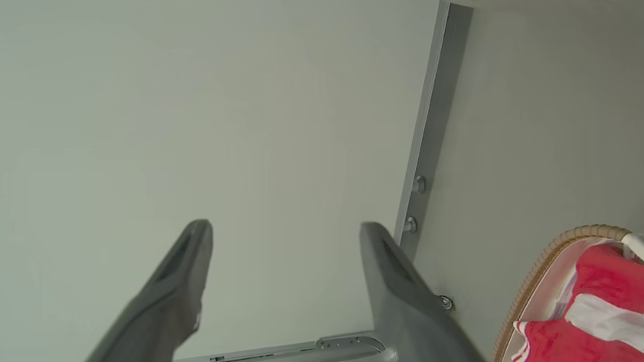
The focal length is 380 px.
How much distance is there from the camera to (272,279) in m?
0.808

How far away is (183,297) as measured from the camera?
81 mm

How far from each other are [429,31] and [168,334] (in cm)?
69.1

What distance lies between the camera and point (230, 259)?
75.2cm

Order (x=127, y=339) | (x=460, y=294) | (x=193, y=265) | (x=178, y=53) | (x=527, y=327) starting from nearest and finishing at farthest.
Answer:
(x=127, y=339)
(x=193, y=265)
(x=527, y=327)
(x=178, y=53)
(x=460, y=294)

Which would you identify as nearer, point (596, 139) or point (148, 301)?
point (148, 301)

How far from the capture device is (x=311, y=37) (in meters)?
0.615

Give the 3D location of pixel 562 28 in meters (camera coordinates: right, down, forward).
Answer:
(0.311, -0.198, 0.534)

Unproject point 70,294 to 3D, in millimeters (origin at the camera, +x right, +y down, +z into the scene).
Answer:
(-490, 223, 663)

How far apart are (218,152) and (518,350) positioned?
51.4 cm

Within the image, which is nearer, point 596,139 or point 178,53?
point 596,139

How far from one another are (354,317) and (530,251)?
1.530 ft

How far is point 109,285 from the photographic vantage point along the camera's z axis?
68.3 centimetres

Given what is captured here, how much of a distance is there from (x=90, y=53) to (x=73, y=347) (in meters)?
0.614

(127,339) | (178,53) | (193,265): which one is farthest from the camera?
(178,53)

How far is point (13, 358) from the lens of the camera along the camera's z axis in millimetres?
685

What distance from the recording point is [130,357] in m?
0.063

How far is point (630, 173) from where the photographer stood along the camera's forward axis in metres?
0.461

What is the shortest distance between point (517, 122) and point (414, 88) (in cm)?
17.7

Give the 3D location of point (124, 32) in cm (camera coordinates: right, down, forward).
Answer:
(-29.0, -22.0, 52.9)

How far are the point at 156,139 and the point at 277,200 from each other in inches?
9.87

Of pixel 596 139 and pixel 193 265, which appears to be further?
pixel 596 139

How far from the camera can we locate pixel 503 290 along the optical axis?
65.5cm
